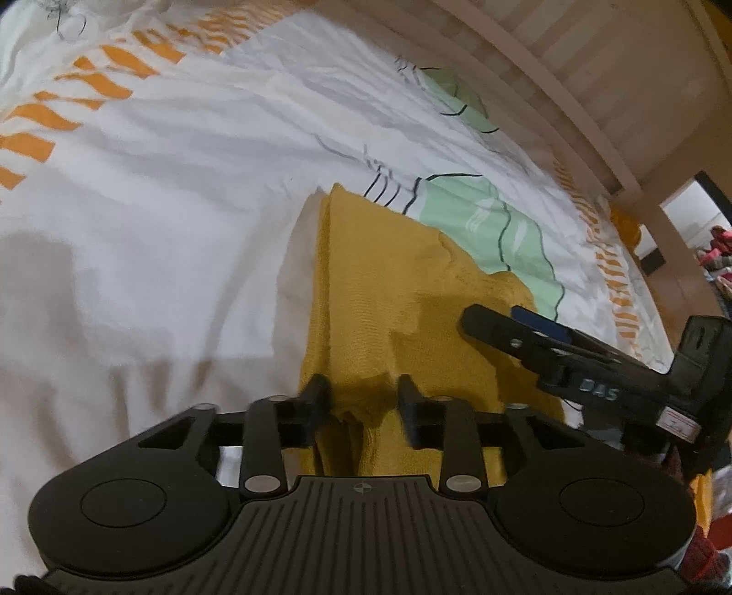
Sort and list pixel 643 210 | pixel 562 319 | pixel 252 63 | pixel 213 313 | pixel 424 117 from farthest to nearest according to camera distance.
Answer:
pixel 643 210, pixel 424 117, pixel 562 319, pixel 252 63, pixel 213 313

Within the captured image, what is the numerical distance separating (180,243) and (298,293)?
70 mm

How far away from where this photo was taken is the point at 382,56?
1.747 ft

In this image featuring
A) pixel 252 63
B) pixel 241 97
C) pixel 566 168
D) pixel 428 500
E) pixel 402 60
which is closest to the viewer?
pixel 428 500

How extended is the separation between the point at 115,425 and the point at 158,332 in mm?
46

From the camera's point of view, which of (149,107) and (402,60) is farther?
(402,60)

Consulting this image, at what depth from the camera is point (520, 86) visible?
84.5cm

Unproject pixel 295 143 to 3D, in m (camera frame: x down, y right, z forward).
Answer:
(-0.132, -0.054, 0.253)

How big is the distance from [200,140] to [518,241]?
0.358 m

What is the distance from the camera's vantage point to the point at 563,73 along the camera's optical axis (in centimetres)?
76.4

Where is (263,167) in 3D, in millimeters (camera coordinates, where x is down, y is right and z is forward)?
(-96, -68, 216)

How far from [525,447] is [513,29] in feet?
3.739

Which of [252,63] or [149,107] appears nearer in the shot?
[149,107]

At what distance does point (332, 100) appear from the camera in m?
0.306

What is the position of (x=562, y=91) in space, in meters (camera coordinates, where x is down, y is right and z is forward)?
(-0.682, 0.643, 0.789)

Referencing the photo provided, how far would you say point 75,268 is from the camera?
117 millimetres

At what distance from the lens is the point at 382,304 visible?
0.174 meters

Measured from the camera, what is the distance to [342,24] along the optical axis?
519 millimetres

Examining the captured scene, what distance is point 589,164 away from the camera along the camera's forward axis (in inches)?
39.32

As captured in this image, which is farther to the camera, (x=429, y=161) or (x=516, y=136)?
(x=516, y=136)

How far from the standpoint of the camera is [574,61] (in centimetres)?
71.7

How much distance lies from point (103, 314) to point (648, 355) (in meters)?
0.859

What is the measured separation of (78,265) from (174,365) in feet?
0.231
